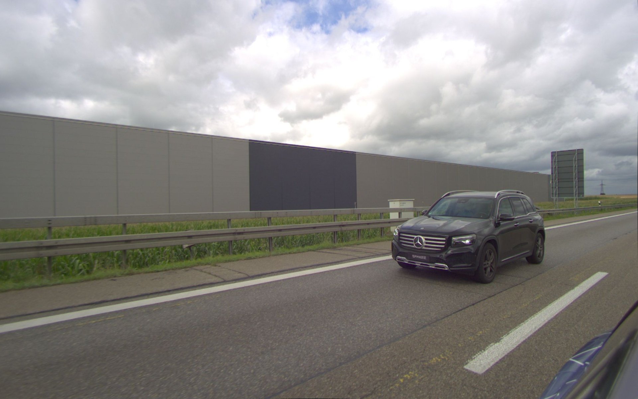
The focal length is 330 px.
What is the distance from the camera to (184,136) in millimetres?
55858

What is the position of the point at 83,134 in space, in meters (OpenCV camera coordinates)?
(-32.98, -8.42, 47.01)

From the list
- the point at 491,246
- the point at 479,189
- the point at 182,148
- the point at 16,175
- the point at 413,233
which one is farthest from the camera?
the point at 182,148

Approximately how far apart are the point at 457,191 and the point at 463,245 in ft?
8.14

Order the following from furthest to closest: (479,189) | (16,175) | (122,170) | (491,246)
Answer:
(122,170) > (16,175) > (479,189) > (491,246)

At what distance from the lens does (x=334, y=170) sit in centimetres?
7731

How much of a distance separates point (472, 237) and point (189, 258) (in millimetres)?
12278

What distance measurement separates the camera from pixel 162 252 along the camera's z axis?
45.7 feet

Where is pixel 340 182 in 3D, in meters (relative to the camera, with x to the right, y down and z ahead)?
(6.07, -3.07, 78.45)

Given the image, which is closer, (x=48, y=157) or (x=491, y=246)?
(x=491, y=246)

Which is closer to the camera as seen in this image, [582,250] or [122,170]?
[582,250]

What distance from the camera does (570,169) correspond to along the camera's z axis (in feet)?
136

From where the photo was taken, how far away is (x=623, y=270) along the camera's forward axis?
682 centimetres

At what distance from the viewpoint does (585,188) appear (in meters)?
40.4

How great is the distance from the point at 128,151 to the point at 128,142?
1.40 m

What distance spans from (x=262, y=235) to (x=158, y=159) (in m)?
50.4

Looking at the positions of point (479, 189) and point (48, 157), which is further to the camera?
point (48, 157)

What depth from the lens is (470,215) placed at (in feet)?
26.9

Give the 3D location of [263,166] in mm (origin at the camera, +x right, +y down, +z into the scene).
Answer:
(-10224, -5645, 65331)

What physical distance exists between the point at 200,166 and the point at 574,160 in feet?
180

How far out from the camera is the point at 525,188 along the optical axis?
7.95m

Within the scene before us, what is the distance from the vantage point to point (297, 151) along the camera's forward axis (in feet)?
232

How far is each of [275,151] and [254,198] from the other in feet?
33.9
